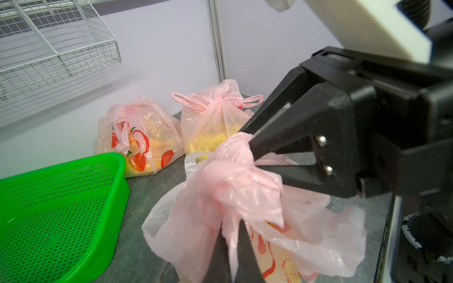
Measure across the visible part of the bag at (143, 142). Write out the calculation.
True span ≈ 21.5 cm
Edges: (107, 111), (168, 164)
Span in the image = sqrt((168 - 107)^2 + (164 - 111)^2) = 81 px
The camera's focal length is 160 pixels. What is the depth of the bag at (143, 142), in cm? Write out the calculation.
Distance from the camera = focal length * true span / span in the image = 160 * 21.5 / 81 = 42.5 cm
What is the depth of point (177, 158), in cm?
47.4
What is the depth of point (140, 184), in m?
0.441
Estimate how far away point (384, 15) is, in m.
0.066
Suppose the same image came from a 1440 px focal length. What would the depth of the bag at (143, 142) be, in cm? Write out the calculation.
Distance from the camera = focal length * true span / span in the image = 1440 * 21.5 / 81 = 382.2 cm
